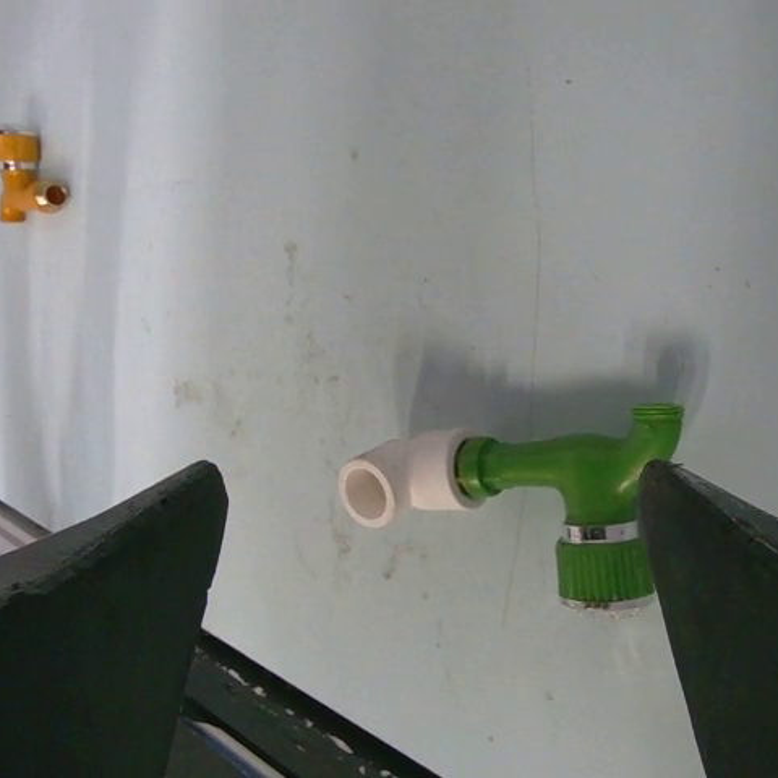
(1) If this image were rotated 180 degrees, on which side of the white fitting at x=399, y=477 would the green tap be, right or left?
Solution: Left
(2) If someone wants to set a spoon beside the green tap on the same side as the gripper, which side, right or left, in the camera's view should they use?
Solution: Left
